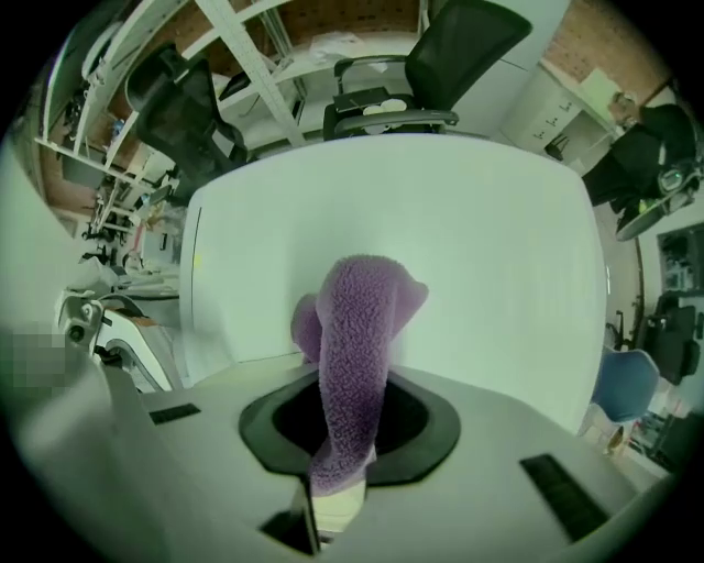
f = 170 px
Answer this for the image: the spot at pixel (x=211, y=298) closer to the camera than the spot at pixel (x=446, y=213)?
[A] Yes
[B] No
B
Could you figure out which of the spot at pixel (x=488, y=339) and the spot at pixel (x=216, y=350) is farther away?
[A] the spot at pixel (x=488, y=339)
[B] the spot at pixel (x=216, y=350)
B
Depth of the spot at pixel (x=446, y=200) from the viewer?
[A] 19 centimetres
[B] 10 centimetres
A
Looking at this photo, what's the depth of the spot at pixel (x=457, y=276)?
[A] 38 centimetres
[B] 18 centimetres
B
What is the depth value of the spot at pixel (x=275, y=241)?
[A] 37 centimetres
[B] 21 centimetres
B
